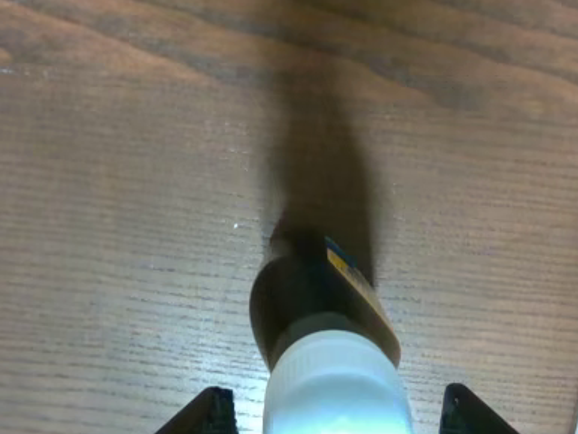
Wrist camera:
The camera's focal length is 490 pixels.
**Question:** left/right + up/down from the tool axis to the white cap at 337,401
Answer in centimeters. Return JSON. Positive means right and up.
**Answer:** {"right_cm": 0.3, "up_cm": 0.5}

